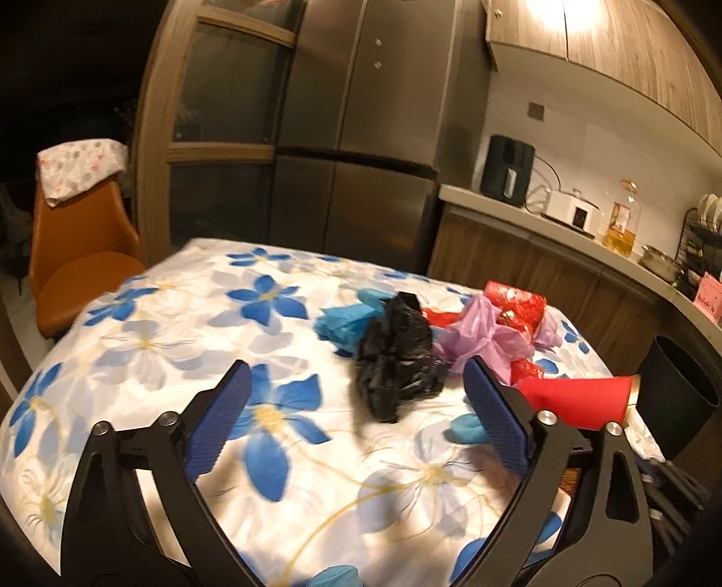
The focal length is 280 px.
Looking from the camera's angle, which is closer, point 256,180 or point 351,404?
point 351,404

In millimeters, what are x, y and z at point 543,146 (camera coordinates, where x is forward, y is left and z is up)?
(1003, -930, 704)

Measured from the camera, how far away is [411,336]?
179 mm

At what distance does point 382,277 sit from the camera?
43.1cm

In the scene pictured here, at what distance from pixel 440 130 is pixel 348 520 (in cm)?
87.7

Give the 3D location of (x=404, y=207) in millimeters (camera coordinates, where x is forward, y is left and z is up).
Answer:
(835, -149, 253)

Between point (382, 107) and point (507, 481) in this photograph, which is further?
point (382, 107)

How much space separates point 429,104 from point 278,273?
0.694 metres

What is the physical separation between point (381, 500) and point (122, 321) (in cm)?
27.6

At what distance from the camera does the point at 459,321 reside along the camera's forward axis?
22.8 cm

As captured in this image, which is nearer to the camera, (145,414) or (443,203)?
(145,414)

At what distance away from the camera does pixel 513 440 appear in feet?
0.215

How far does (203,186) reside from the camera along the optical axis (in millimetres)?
919

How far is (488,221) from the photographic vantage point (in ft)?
2.683

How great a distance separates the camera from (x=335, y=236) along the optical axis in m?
1.013

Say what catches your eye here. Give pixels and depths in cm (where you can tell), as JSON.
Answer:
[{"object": "flowered tablecloth", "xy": [190, 325], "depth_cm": 22.7}, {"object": "black bin", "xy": [682, 393]}, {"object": "oil bottle", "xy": [625, 221]}, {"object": "lilac bag", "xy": [479, 337], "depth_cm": 22.0}, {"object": "counter", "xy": [564, 235], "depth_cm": 67.2}, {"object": "blue bag", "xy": [343, 321], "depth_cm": 24.8}]

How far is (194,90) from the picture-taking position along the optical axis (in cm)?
68.9

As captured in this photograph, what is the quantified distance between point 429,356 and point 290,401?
0.343 ft
